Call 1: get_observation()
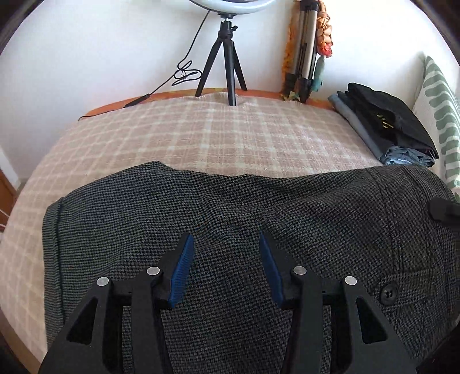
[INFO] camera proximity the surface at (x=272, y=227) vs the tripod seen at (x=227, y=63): The surface at (x=272, y=227).
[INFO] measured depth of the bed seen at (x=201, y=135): 25.6 cm.
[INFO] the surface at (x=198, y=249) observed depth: 12.8 cm.
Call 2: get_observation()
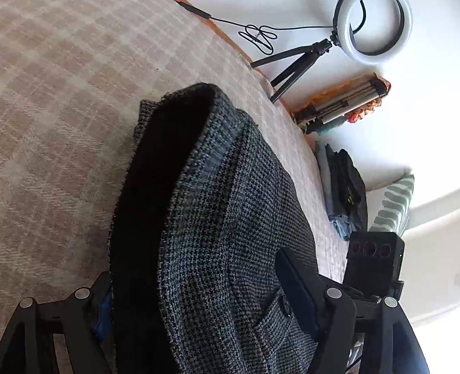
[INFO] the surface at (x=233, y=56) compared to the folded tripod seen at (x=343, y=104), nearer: The surface at (x=233, y=56).
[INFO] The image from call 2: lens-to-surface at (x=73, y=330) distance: 4.5 cm.
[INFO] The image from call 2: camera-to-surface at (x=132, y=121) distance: 13.6 cm.
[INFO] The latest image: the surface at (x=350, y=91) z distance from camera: 48.1 cm.
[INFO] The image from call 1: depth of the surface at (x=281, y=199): 15.8 cm.
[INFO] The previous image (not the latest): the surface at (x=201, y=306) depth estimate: 9.9 cm.
